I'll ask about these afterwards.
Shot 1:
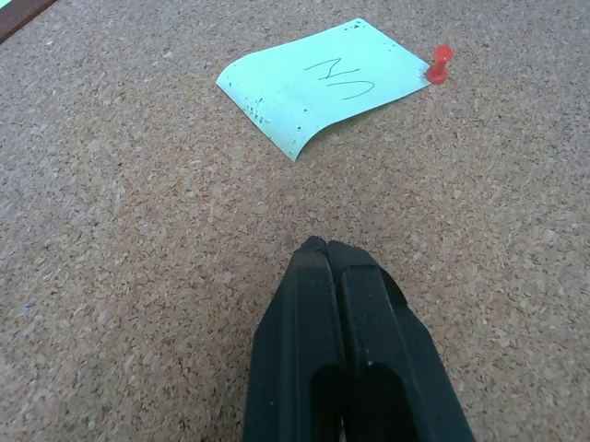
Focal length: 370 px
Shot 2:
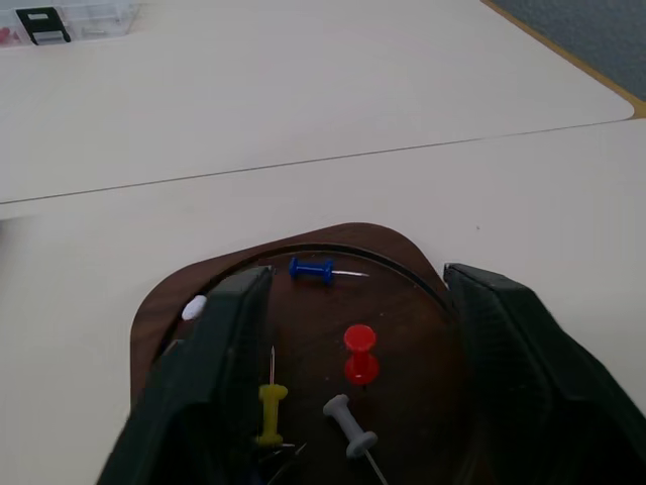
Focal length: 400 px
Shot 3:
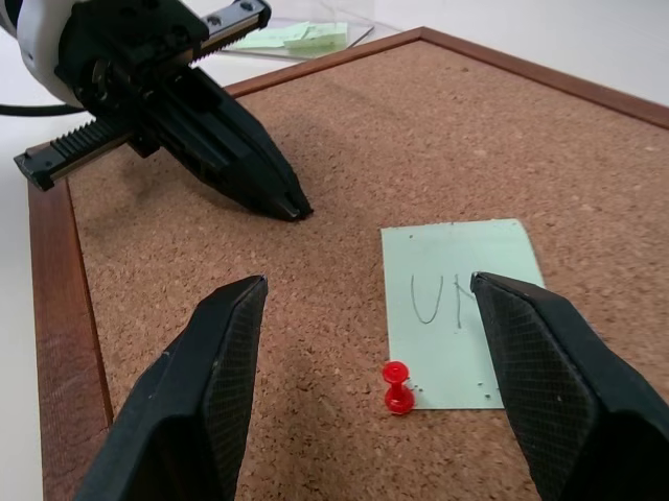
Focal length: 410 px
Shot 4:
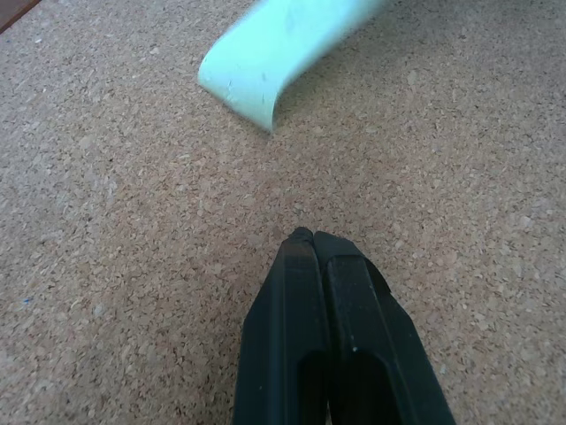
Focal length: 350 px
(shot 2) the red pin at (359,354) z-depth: 0.123 m
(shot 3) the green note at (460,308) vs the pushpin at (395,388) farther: the green note
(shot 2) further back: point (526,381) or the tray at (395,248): the tray at (395,248)
